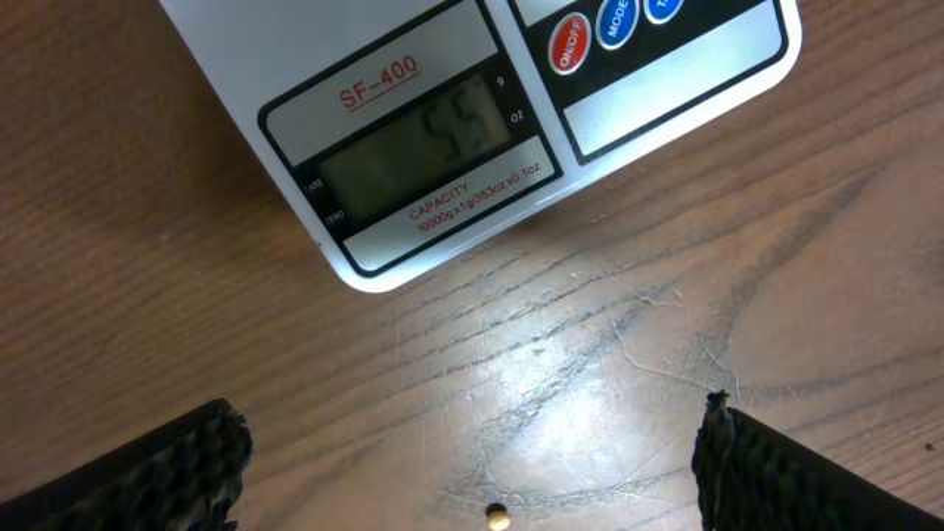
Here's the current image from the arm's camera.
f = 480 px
To be level with the scale at (434, 112), the gripper must still advance 6.6 centimeters.
The remaining forward travel before the fingers are even with the display at (394, 164) is 6.4 centimeters.
Along its own axes, the gripper should go toward the scale at (434, 112) by 1.1 centimeters left and 5.2 centimeters up.
